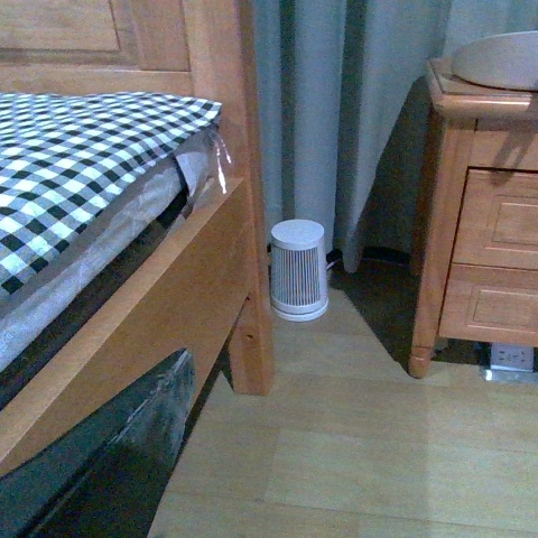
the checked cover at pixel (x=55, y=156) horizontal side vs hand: Left
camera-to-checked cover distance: 30.0 centimetres
